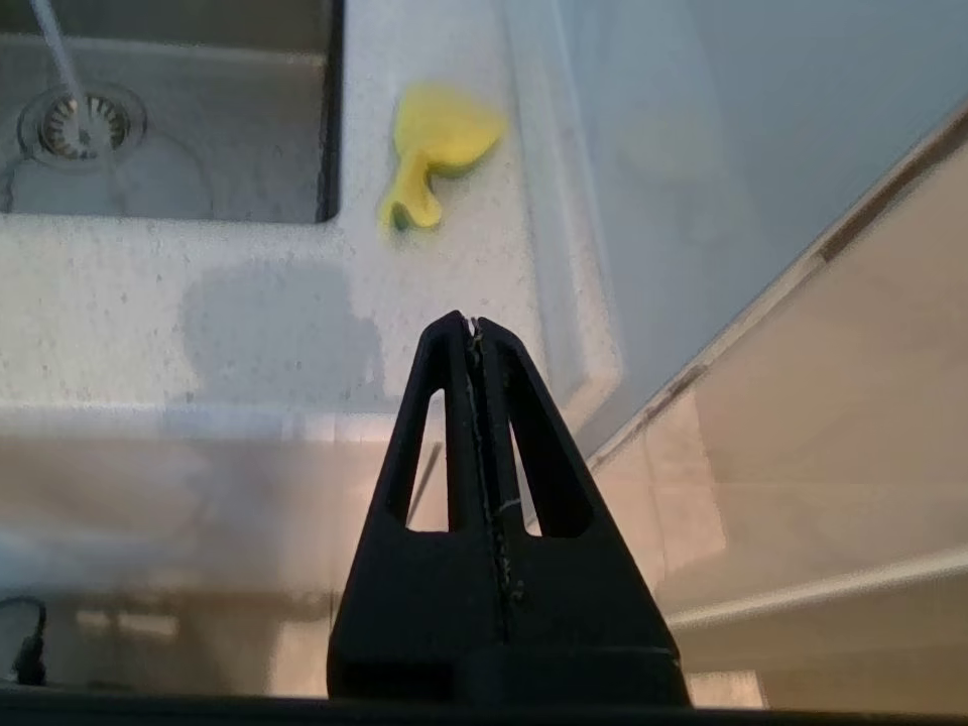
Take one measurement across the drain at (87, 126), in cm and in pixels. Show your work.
Real span ≈ 11.2 cm
Endpoints: (18, 130), (144, 124)
Span in the image = √((144 − 18)² + (130 − 124)²) = 126 px
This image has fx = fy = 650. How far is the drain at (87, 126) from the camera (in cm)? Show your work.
Distance = focal length × real span / span in the image = 650 × 11.2 / 126 = 57.8 cm
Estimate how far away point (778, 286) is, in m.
0.171
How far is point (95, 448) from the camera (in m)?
0.306
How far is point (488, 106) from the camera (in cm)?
37.4
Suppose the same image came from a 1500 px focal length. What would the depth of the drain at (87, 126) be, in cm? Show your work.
Distance = focal length × real span / span in the image = 1500 × 11.2 / 126 = 133.3 cm
